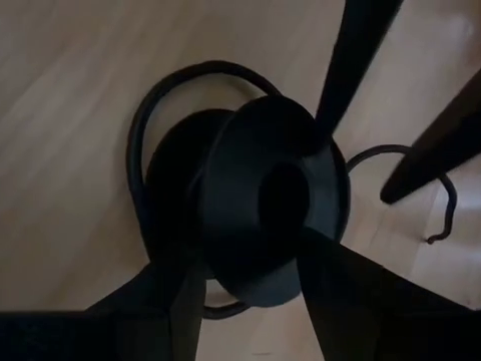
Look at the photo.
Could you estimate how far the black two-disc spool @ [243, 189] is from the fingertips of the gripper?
Looks like 1.9 cm.

